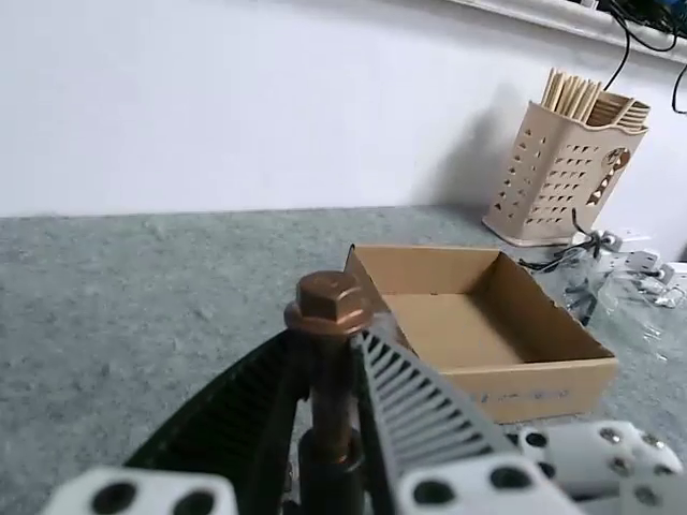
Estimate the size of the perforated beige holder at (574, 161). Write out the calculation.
True size ≈ 14.9 cm
Edge pixels: (535, 245), (585, 125)
Size in pixels = sqrt((585 - 535)^2 + (245 - 125)^2) = 130 px
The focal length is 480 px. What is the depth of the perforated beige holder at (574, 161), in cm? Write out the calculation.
Distance from the camera = focal length * true size / size in pixels = 480 * 14.9 / 130 = 55.0 cm
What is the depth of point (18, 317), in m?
0.307
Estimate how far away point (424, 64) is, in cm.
53.0
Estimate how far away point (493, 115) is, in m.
0.617
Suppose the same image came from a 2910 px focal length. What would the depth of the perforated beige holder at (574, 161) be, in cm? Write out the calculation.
Distance from the camera = focal length * true size / size in pixels = 2910 * 14.9 / 130 = 333.5 cm
